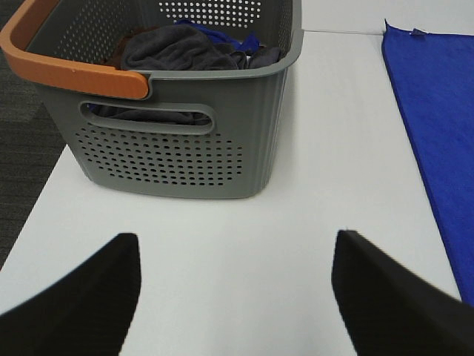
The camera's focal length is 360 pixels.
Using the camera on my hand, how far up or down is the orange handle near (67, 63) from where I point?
up by 4.2 cm

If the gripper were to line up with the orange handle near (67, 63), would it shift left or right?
left

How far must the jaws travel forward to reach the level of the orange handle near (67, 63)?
19.6 cm

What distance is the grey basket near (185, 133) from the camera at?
33.0 cm

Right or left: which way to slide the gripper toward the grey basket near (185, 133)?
left

